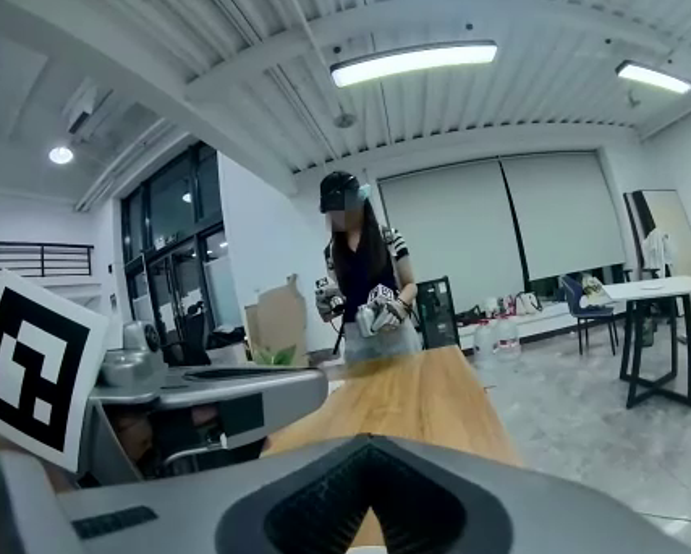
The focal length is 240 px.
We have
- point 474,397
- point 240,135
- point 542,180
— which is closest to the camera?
point 474,397

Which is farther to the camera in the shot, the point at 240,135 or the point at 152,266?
the point at 152,266

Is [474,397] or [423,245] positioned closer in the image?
[474,397]

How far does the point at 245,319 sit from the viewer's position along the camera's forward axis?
3.785m

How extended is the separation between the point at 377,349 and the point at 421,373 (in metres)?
0.317

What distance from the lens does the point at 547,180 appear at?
2.824 meters

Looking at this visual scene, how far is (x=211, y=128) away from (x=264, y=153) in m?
0.879

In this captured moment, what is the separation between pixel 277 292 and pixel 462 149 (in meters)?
3.307

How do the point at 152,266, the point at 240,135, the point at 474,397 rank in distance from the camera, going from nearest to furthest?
the point at 474,397 → the point at 240,135 → the point at 152,266

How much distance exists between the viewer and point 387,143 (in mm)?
3298

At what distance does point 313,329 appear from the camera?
11.351 feet

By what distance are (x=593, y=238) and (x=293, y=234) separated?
4.429 meters

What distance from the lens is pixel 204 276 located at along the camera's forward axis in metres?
4.426

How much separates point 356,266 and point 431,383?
1.750ft

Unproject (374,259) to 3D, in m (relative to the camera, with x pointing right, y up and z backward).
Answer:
(0.112, 0.067, -0.952)

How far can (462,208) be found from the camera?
3.214 meters

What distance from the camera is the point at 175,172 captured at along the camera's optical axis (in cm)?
469.7

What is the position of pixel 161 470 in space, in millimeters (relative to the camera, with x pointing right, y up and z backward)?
(-95, -89, -83)

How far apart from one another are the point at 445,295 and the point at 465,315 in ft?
2.657

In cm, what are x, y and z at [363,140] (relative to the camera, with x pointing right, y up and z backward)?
(20.8, 183.3, -314.8)

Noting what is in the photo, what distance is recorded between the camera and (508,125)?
286.0cm

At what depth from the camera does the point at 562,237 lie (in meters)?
2.742

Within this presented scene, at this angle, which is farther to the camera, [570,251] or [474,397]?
[570,251]
